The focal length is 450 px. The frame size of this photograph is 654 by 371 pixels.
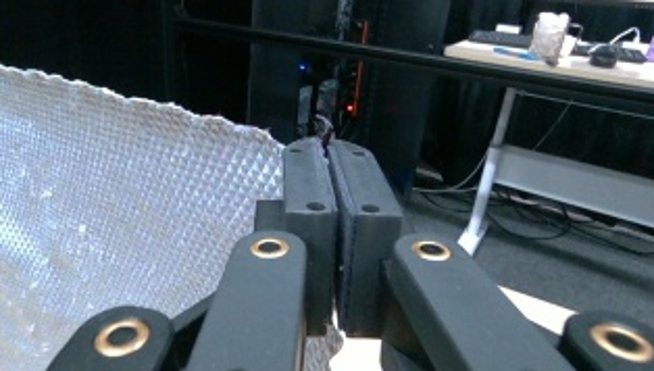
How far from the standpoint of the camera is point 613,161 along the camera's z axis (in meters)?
1.778

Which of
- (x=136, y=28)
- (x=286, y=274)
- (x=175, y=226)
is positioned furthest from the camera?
(x=136, y=28)

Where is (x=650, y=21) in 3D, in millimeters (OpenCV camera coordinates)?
(1007, -514, 1477)

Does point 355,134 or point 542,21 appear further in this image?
point 355,134

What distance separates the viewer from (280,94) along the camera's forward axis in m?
1.618

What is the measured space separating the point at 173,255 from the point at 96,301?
56 millimetres

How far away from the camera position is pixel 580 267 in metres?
1.661

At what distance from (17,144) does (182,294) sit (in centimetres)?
9.8

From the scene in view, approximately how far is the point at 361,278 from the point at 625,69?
1.247 metres

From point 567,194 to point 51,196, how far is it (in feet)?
5.421

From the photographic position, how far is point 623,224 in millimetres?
1863

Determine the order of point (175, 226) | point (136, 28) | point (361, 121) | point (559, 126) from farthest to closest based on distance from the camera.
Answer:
point (361, 121) > point (559, 126) > point (136, 28) > point (175, 226)

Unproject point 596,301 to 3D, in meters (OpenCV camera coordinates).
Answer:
(0.840, 0.360, 1.514)

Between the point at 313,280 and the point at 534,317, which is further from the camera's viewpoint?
the point at 534,317

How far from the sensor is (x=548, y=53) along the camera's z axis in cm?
111.2

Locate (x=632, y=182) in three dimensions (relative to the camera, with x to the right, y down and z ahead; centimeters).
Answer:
(92.2, -1.2, 145.8)

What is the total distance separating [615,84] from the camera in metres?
0.955

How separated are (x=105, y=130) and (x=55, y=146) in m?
0.032

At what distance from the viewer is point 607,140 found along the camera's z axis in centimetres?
176.4

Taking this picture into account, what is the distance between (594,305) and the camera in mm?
1493

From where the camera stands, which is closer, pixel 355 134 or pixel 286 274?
pixel 286 274

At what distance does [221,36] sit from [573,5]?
47.55 inches

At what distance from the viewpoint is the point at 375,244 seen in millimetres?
80
